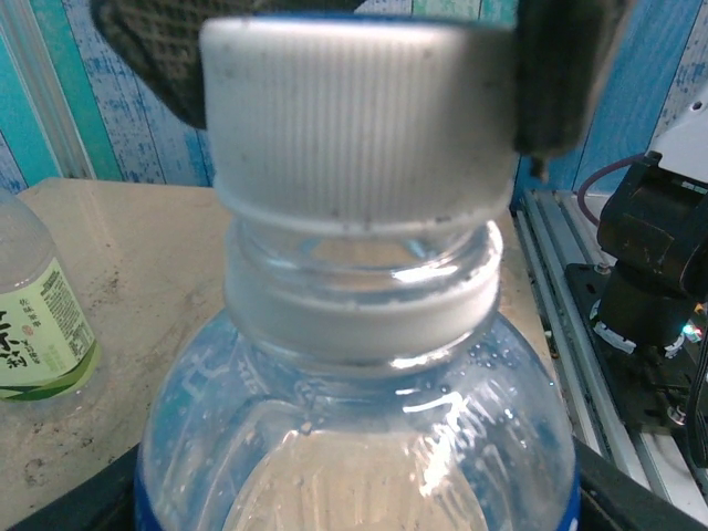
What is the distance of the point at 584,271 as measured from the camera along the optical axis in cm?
44.7

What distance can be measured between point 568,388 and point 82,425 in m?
0.36

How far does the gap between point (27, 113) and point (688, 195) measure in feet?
2.71

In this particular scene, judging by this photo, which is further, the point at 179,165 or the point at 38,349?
the point at 179,165

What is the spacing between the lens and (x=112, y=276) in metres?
0.46

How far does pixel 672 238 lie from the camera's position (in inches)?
11.00

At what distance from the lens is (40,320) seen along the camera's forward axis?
0.858ft

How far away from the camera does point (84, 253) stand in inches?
19.47

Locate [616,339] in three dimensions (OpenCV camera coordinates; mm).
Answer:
(214, 60, 351)

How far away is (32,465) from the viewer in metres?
0.28

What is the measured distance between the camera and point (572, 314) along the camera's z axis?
0.40m

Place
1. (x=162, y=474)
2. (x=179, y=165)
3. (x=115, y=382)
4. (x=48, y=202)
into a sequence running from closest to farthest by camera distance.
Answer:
(x=162, y=474), (x=115, y=382), (x=48, y=202), (x=179, y=165)

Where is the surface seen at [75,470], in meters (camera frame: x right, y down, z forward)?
(-0.183, 0.133, 0.278)

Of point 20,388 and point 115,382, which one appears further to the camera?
point 115,382

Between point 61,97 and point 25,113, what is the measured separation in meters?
0.05

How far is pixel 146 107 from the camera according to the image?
65.9 cm

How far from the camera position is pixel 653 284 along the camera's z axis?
1.039ft

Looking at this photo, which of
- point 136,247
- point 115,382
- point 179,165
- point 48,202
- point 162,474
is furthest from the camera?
point 179,165

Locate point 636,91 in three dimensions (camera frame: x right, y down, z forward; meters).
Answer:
(0.352, -0.219, 0.535)

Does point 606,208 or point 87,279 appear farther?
point 87,279

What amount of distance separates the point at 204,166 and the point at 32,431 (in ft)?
1.59

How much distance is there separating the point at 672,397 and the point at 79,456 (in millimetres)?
421

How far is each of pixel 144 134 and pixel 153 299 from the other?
381mm
